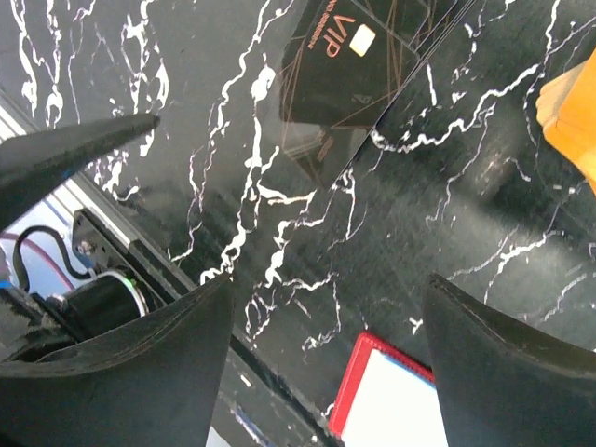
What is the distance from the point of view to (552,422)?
5.7 cm

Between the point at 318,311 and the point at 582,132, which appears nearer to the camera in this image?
the point at 582,132

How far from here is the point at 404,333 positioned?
0.232 meters

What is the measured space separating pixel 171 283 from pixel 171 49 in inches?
7.74

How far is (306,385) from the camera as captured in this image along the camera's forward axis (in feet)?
0.994

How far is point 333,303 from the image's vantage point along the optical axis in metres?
0.256

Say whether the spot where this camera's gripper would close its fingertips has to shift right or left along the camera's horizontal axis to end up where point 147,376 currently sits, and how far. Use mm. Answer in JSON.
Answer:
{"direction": "left", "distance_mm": 40}

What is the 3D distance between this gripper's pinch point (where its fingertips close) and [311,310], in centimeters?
12.9

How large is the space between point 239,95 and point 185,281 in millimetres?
177

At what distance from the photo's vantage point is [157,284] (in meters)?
0.380

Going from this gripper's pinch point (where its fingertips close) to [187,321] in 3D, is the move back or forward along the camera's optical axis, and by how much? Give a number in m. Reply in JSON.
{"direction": "back", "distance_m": 0.047}

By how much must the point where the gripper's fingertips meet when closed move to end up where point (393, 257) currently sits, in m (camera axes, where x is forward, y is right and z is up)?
(0.069, 0.042, 0.002)

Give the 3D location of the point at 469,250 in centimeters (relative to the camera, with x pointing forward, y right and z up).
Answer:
(19.0, 8.4, -1.3)

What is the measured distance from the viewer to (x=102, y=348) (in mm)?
81

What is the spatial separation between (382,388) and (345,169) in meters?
0.138

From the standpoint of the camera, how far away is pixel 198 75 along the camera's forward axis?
25.8cm

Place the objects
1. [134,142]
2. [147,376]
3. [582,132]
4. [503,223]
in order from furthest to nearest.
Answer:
1. [134,142]
2. [503,223]
3. [582,132]
4. [147,376]

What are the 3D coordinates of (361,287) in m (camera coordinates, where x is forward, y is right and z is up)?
(0.238, 0.038, -0.038)

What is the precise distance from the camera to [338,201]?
227 mm

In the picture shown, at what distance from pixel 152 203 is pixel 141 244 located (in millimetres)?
54

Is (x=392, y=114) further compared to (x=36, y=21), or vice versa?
(x=36, y=21)

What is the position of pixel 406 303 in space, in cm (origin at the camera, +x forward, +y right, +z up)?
(22.3, 6.1, -4.5)

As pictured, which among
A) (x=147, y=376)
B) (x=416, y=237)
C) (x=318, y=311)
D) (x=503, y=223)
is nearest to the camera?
(x=147, y=376)

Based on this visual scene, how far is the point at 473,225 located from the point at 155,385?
0.153 metres

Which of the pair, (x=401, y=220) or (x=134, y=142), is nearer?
(x=401, y=220)

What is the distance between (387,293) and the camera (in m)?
0.229

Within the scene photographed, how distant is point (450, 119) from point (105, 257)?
35.9 cm
